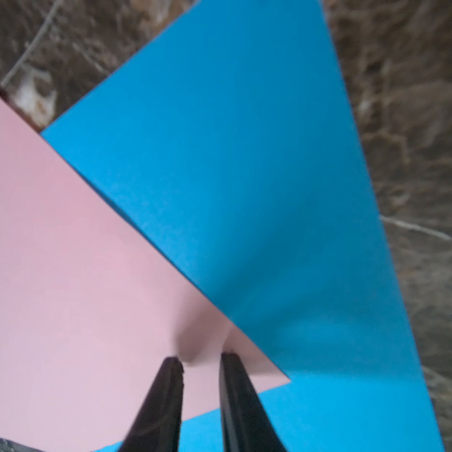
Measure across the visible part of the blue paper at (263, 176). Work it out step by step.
Actual size ≈ 11.8 cm
Edges: (156, 39), (422, 379)
Size in the image = sqrt((422 - 156)^2 + (379 - 39)^2) = 432 px
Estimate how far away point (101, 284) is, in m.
0.09
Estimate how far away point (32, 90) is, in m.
0.07
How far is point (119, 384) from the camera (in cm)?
11.2
